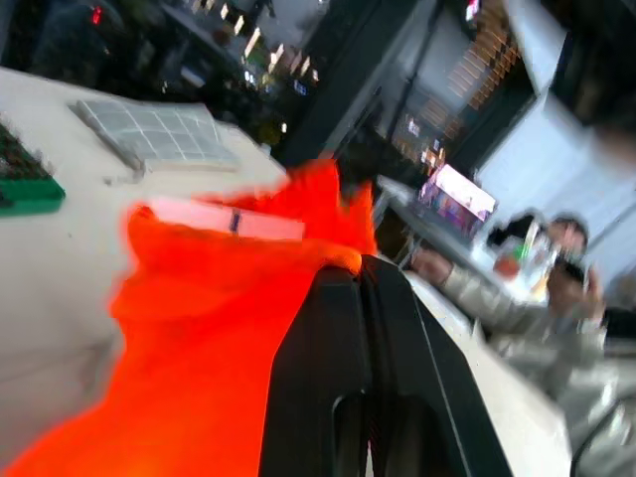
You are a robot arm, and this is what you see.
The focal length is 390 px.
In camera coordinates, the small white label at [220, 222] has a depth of 0.12 m.
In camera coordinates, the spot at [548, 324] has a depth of 0.97 m.
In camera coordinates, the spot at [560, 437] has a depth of 0.54 m.
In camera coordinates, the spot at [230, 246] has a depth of 0.11 m.
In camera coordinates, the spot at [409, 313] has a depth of 0.07 m.
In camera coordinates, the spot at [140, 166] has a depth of 0.45 m.
